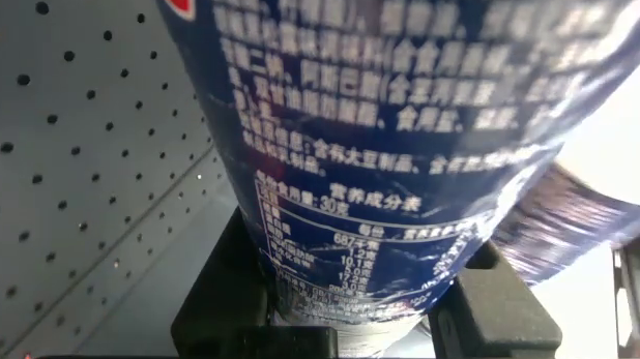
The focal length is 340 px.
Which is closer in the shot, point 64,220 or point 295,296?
point 295,296

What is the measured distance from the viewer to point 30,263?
197 mm

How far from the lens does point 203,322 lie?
0.232 ft

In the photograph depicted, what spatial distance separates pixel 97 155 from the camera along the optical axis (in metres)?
0.215

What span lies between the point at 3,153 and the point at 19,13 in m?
0.066

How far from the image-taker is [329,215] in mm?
51

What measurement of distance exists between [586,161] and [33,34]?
24.8 centimetres

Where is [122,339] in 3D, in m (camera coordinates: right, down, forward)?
(-0.149, 0.121, 0.254)

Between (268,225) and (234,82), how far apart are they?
1.10 inches

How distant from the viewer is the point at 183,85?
264 mm

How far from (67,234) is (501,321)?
243mm

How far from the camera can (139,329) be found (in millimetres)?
260

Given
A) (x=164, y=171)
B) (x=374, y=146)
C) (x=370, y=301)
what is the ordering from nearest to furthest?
(x=374, y=146) < (x=370, y=301) < (x=164, y=171)

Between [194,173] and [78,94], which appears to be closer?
[78,94]

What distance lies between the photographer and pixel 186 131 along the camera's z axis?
0.285 m

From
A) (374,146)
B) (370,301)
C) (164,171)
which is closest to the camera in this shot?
(374,146)

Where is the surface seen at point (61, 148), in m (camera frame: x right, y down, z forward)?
(-0.146, -0.018, 0.192)

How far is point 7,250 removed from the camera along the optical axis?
0.183m

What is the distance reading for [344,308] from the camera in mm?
73

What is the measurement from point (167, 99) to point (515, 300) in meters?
0.253

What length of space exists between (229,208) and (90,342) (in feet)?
0.505

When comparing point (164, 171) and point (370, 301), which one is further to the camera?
point (164, 171)

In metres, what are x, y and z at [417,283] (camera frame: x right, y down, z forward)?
(0.019, 0.020, 0.066)
